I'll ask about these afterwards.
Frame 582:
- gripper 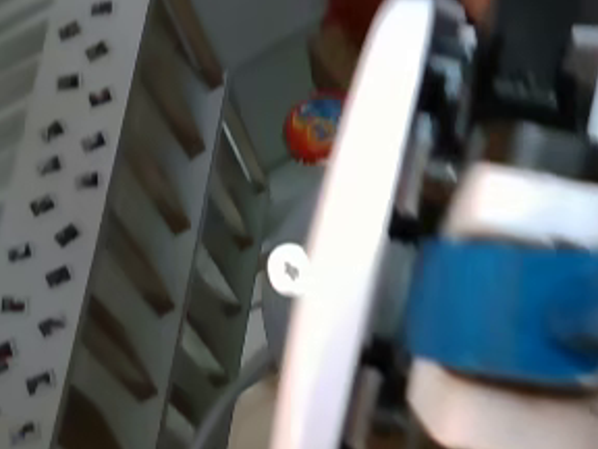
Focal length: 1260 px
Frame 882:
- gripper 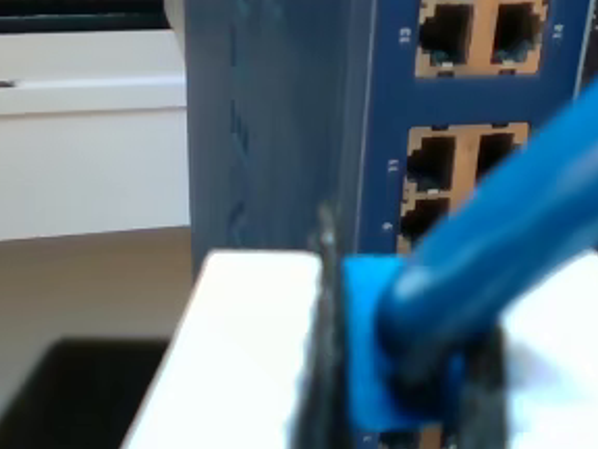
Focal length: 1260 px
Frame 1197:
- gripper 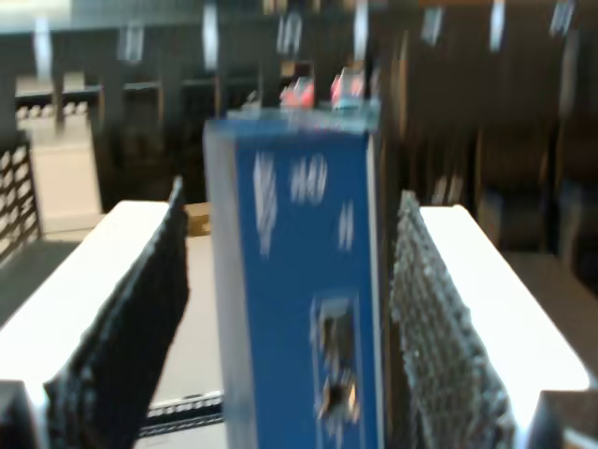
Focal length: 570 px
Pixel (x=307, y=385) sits 0.19m from the camera.
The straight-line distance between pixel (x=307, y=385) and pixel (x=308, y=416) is 0.01m.
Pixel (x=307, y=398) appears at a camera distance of 0.19m.
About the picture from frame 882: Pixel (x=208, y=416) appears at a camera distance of 0.08m.
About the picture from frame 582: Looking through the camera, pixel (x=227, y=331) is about 4.85m away.
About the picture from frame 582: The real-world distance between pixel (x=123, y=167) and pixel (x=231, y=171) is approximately 1.01m.
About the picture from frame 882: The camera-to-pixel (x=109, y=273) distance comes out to 3.26m.
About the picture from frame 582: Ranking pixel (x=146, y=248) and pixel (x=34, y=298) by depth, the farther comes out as pixel (x=146, y=248).
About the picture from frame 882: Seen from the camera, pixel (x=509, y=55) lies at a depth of 0.25m.
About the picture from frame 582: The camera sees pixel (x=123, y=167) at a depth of 3.58m.
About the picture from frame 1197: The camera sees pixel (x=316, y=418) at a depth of 0.20m.
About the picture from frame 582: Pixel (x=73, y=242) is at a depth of 3.42m.
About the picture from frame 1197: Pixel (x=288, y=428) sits 0.19m from the camera.
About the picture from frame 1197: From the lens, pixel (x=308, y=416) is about 0.20m away.
